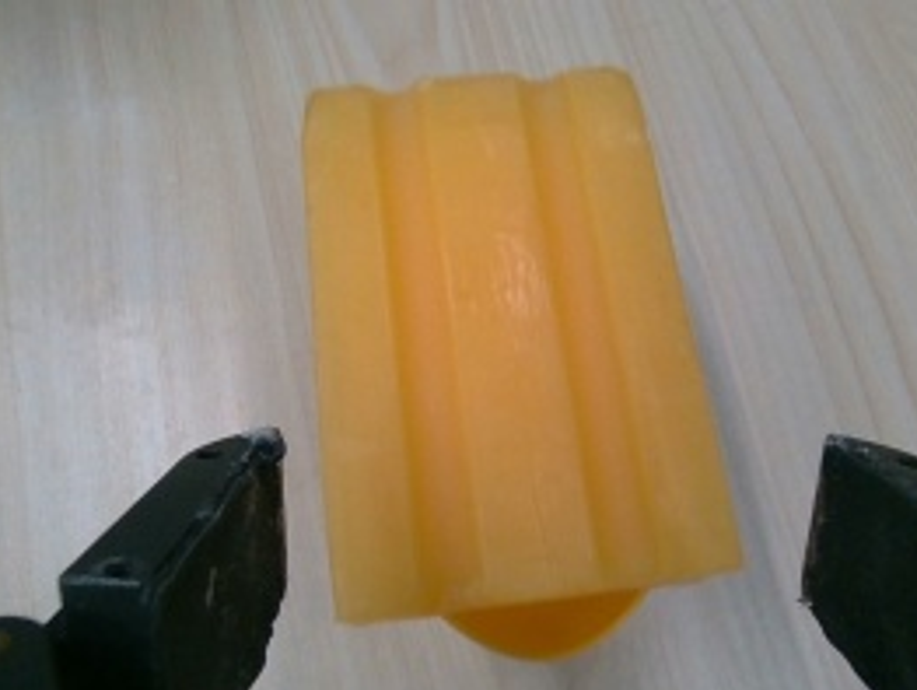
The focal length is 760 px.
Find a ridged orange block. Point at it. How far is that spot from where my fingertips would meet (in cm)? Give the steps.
Where the fingertips would meet: at (531, 464), depth ≈ 11.2 cm
Ridged orange block: at (526, 492), depth ≈ 13.3 cm
Forward = object depth - fingertip depth = 13.3 - 11.2 = 2.1 cm
Right of the fingertips ≈ 0.1 cm
Down from the fingertips ≈ 0.6 cm
Distance = √(forward² + right² + down²) = √(2.1² + 0.1² + 0.6²) = 2.2 cm
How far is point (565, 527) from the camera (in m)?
0.132
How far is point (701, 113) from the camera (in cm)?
26.0
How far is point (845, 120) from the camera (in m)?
0.261
